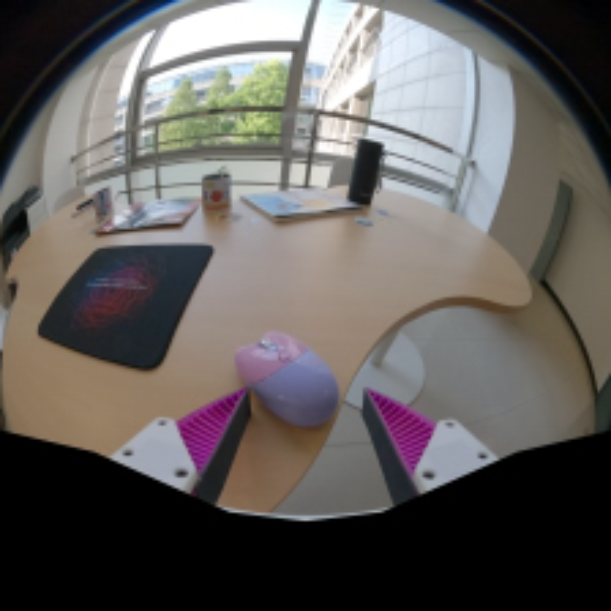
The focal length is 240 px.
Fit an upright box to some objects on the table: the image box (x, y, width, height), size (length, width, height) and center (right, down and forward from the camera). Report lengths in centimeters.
1. pink and purple computer mouse: [235, 330, 103, 98]; [9.3, 5.7, 3.5]; [-1.6, 6.5, 19.6] cm

